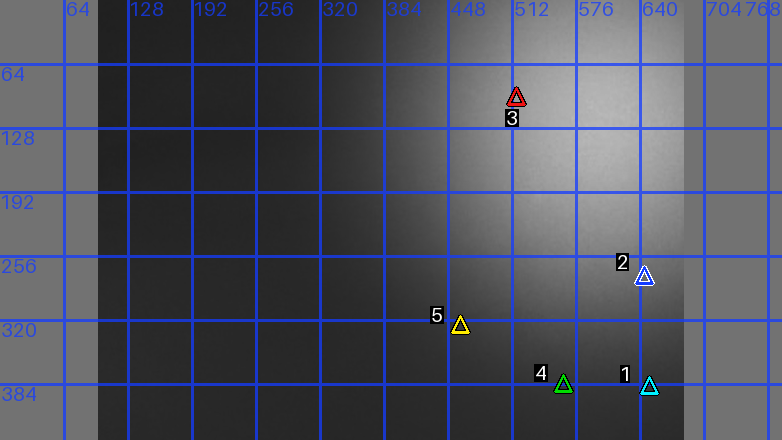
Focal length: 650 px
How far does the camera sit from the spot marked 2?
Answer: 23.4 in
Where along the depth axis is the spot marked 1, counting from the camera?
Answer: 23.1 in
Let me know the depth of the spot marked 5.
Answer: 23.4 in
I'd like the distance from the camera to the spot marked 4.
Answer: 23.2 in
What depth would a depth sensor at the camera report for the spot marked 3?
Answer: 24.0 in
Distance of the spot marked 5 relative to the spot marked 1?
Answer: 6.8 in
